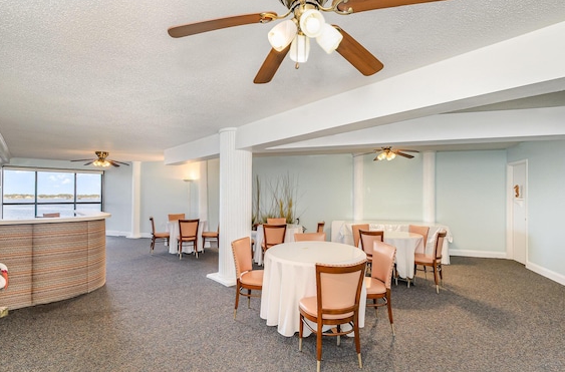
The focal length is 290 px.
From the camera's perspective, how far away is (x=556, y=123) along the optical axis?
3815mm

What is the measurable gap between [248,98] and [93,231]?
308cm

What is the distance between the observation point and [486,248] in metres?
6.74

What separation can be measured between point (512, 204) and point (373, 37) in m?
6.25

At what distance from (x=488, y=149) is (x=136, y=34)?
7.36 meters

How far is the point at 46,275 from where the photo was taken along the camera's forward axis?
12.4 ft

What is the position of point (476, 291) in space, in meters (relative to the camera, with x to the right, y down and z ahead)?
(2.85, 1.56, 4.36)

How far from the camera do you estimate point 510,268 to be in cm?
571

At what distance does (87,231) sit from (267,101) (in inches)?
126

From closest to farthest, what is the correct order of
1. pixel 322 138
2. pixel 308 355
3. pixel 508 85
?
1. pixel 508 85
2. pixel 308 355
3. pixel 322 138

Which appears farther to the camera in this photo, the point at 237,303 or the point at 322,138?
the point at 322,138

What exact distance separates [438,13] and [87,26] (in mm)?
2253

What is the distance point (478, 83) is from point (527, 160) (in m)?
4.80

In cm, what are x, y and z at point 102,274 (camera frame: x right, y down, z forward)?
(-286, 141, 456)

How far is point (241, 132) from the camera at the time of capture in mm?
4745

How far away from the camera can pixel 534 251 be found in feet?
18.2

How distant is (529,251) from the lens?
18.8ft

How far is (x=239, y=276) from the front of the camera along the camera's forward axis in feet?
11.4

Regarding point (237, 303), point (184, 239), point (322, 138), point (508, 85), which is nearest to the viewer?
point (508, 85)

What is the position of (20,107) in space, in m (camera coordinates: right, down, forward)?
(-3.37, -1.00, 3.71)

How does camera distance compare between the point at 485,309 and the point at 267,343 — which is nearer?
the point at 267,343

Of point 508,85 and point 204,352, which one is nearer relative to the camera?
point 508,85

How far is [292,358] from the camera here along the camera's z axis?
257 centimetres
